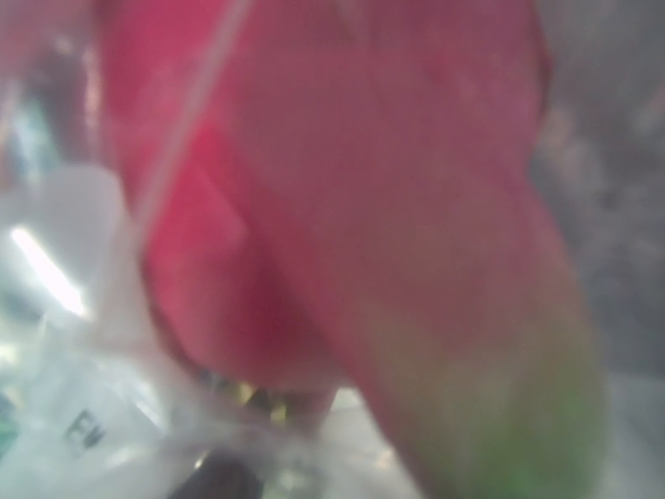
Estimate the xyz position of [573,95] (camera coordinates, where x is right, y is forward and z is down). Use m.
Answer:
(0.059, 0.067, -0.035)

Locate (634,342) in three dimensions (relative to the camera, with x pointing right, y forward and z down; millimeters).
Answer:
(78, 72, 22)

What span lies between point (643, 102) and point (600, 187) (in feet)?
0.059

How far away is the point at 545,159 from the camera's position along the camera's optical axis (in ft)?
0.247

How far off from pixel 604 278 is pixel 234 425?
106 millimetres

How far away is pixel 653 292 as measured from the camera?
67 millimetres

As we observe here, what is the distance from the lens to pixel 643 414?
0.074 metres

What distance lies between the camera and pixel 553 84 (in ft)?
0.226

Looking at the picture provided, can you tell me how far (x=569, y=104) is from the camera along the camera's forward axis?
68 mm

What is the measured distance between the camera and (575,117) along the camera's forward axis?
6.8 cm

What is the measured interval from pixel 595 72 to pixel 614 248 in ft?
0.132

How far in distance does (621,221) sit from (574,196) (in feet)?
0.036

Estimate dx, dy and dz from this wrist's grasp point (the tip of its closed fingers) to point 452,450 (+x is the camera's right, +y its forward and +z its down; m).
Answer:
(0.027, -0.028, -0.003)

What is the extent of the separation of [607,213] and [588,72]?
0.106ft

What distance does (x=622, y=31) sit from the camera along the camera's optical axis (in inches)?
2.34

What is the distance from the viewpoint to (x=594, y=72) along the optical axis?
64mm

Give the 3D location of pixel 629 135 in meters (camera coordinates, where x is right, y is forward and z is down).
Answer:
(0.068, 0.063, -0.024)

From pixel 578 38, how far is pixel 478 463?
0.319 ft

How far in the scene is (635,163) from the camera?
2.49 inches

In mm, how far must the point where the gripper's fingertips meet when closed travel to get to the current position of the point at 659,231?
96
